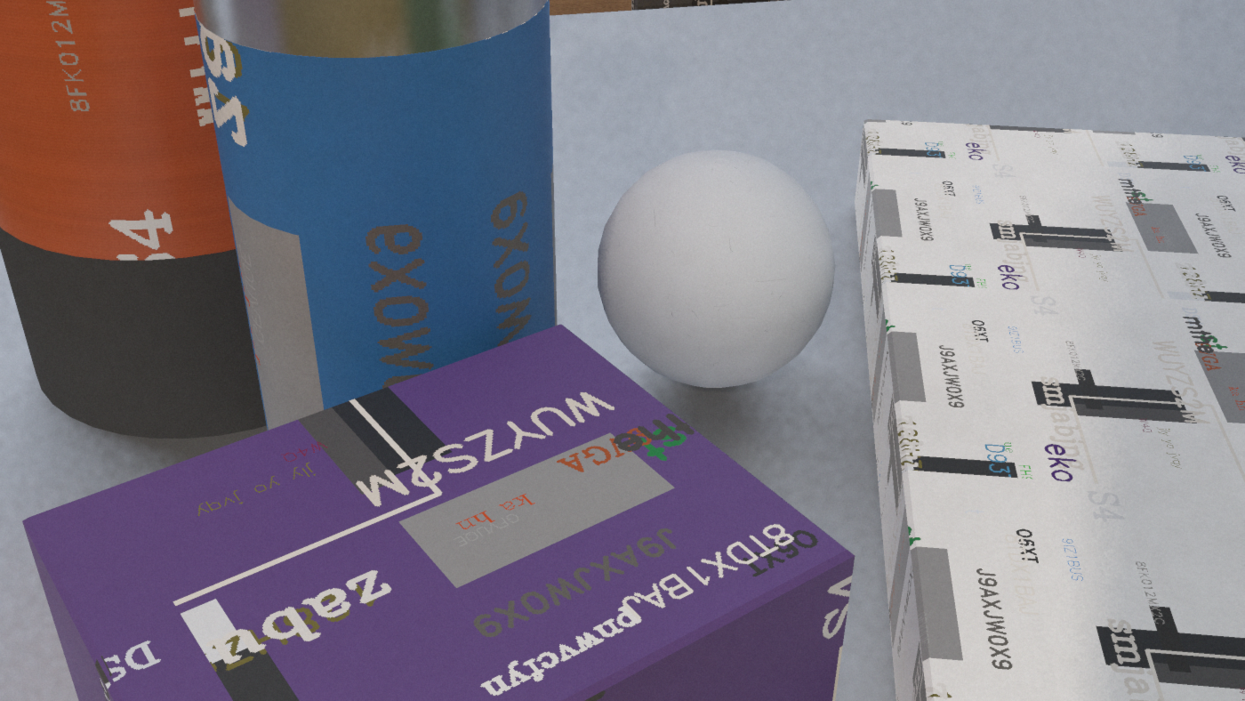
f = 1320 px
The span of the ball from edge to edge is 4.6 cm.
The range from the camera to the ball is 24.4 cm.
